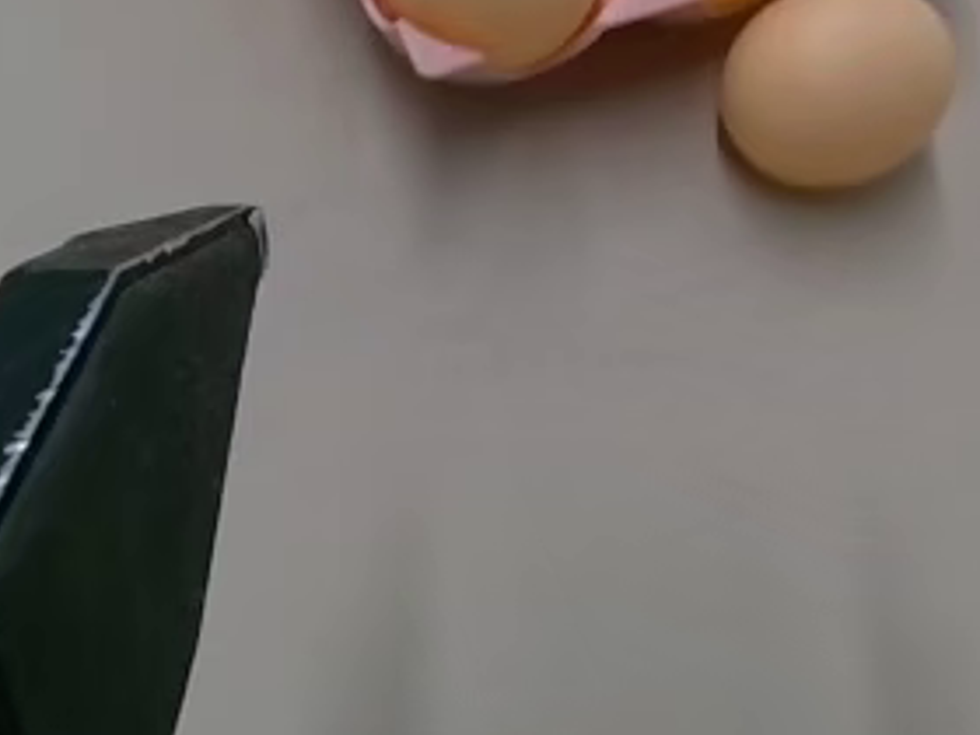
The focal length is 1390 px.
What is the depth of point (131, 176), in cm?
23.6
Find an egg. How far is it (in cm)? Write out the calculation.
Position in the image: (841, 71)
Edges: (722, 82), (953, 82)
Span in the image = 953 − 722 = 231 px
Physical span ≈ 4.3 cm
Distance = focal length × physical span ÷ span in the image = 1390 × 4.3 ÷ 231 = 25.9 cm
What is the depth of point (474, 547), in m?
0.210
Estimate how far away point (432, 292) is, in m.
0.236
